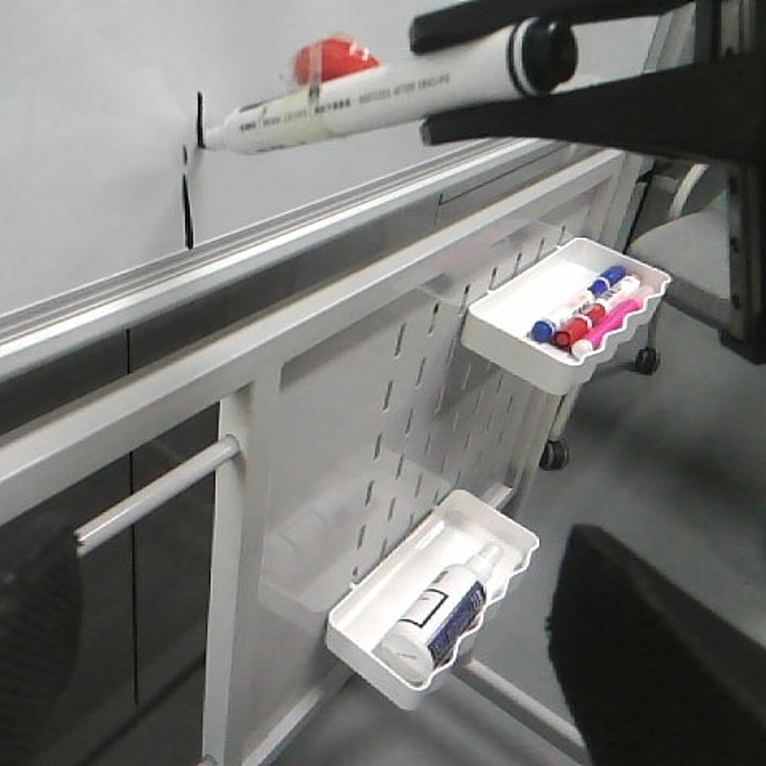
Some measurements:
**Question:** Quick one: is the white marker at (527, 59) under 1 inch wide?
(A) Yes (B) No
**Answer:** A

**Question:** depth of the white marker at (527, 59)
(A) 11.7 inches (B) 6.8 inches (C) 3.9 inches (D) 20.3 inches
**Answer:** B

